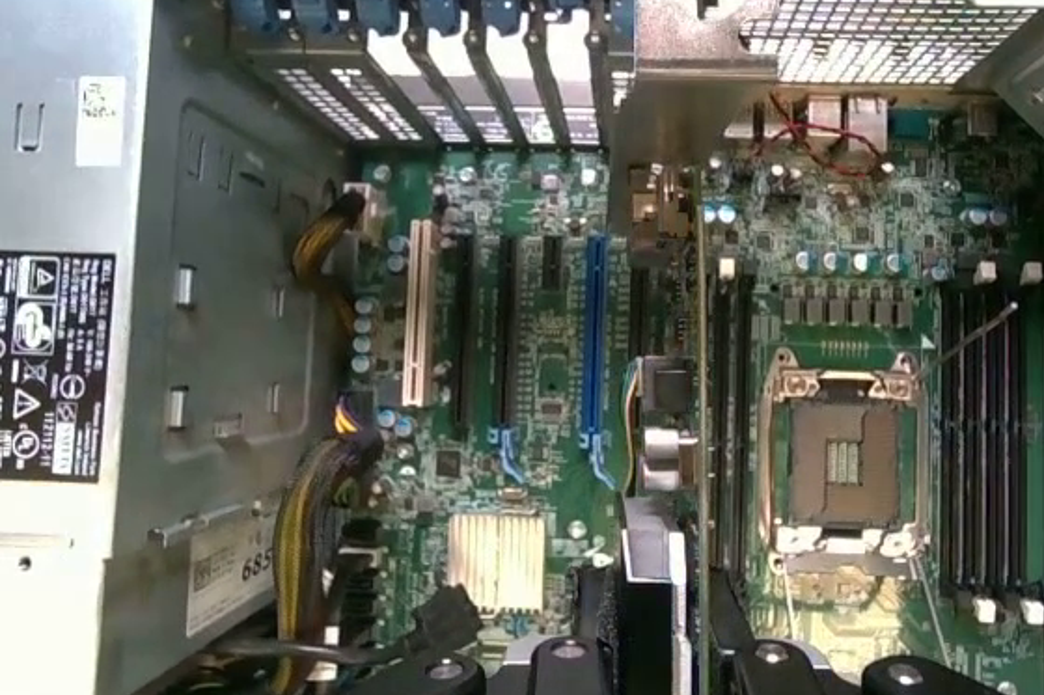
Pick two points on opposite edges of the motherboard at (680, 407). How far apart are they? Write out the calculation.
Real span ~ 31.1 cm
Edges: (359, 410), (1041, 405)
Apparent span = sqrt((1041 - 359)**2 + (410 - 405)**2) = 682 px
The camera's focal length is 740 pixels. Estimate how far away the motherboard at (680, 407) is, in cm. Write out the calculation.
Depth = focal length * real span / apparent span = 740 * 31.1 / 682 = 33.7 cm
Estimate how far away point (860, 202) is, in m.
0.343
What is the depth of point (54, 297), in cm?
20.5
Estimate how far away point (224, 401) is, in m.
0.257
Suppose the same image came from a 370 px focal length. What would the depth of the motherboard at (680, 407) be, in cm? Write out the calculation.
Depth = focal length * real span / apparent span = 370 * 31.1 / 682 = 16.9 cm
